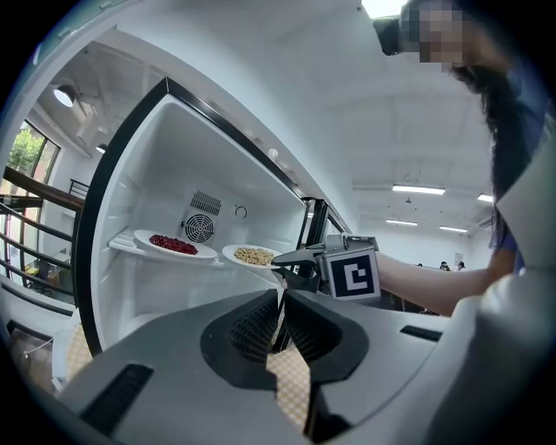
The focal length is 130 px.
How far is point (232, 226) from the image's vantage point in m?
0.429

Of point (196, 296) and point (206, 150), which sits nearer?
point (206, 150)

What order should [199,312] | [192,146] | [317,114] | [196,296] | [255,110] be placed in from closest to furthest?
[199,312], [192,146], [196,296], [255,110], [317,114]

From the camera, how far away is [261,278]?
381 mm

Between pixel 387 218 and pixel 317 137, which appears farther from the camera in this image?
pixel 387 218

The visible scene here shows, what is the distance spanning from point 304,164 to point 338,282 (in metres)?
1.880

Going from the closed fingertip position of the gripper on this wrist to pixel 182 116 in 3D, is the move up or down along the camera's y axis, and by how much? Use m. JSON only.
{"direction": "up", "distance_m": 0.198}

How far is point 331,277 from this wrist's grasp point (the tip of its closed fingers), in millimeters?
57

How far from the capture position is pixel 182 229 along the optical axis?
305mm

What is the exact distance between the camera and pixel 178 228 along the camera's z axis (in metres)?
0.300

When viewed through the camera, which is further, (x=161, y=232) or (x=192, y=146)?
(x=161, y=232)

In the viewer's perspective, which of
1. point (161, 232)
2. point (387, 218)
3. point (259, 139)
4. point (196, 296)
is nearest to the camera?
point (161, 232)

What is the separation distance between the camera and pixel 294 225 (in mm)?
372

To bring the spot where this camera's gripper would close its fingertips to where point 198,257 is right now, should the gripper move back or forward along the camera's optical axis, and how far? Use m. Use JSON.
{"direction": "forward", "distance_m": 0.071}

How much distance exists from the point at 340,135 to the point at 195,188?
10.533 ft

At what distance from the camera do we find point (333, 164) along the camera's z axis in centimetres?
256.1

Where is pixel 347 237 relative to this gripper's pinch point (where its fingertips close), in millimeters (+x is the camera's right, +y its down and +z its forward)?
(110, -30, 100)

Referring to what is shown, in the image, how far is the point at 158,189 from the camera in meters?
0.248

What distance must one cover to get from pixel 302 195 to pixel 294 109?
1.895m

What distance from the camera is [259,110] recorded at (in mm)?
1076

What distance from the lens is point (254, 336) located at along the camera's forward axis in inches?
2.85

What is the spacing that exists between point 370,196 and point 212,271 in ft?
16.971

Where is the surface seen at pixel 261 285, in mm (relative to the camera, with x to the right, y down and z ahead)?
(-53, 187, 375)

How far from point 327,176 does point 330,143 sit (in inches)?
28.84

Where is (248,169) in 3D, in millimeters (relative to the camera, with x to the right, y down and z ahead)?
(-61, -106, 243)

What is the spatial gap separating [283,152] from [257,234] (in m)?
1.431

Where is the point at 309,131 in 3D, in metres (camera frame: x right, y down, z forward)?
(0.476, -1.453, 1.786)
